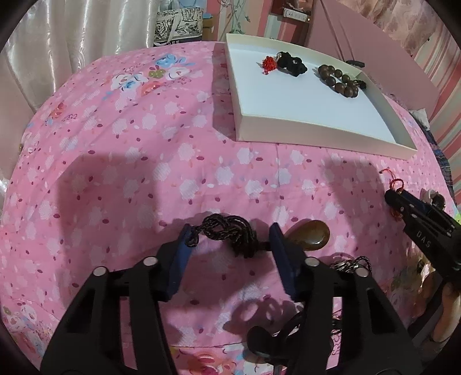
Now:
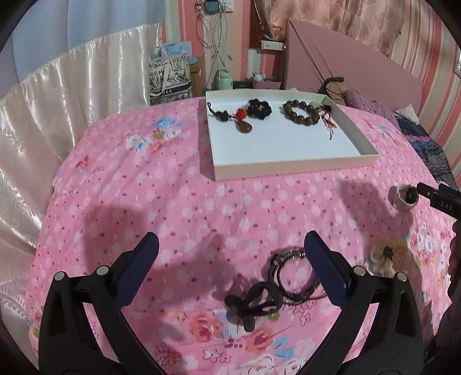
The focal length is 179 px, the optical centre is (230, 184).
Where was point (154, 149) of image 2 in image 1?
[148, 90]
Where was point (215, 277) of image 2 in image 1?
[230, 299]
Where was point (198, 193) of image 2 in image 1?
[209, 156]
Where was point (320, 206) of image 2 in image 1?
[368, 199]
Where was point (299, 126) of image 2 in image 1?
[337, 95]
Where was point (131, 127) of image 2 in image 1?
[123, 67]
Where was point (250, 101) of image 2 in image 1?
[281, 53]
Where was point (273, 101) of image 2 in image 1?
[306, 61]
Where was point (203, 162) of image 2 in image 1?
[218, 112]
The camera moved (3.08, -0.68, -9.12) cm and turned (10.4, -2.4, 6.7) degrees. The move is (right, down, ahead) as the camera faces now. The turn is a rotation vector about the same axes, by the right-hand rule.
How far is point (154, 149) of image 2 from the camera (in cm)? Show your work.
Same point in image 1: (148, 90)
Lens distortion: too large to triangulate
Estimated depth ≈ 28.7 cm
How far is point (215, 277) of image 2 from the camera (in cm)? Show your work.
Same point in image 1: (230, 299)
Lens distortion: too large to triangulate
Estimated depth ≈ 17.9 cm
